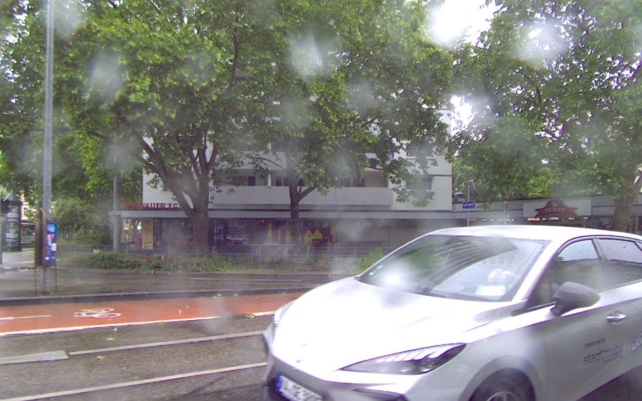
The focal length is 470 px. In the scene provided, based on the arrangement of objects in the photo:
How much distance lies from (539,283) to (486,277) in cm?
35

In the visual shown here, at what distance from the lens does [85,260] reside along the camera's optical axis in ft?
64.0

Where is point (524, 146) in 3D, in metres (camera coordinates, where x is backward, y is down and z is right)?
(-24.02, -2.45, 9.62)

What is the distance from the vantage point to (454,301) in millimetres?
3216

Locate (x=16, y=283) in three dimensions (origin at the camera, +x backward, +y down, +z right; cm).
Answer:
(-1112, 199, -769)

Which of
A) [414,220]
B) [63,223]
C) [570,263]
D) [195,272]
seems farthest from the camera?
[414,220]

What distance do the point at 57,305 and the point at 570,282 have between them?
29.0ft

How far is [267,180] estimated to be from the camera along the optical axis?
127ft

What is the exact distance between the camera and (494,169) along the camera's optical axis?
33384 millimetres

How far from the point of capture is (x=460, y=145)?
95.8 ft

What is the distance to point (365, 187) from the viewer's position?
133ft

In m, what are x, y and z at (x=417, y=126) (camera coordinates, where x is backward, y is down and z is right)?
(-30.04, -4.35, 5.78)

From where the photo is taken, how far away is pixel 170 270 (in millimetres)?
18772

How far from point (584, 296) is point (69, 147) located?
49.5 meters

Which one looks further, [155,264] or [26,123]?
[26,123]

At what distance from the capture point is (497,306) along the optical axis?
3.05 metres

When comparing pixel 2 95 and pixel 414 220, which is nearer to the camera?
pixel 2 95

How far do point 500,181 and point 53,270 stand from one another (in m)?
31.0

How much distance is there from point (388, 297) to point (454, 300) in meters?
0.44

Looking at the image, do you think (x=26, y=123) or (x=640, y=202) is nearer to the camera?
(x=26, y=123)

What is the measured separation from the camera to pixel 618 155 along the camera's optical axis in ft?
80.2

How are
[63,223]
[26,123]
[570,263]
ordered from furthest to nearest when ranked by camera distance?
[63,223], [26,123], [570,263]

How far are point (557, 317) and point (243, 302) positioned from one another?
762 centimetres
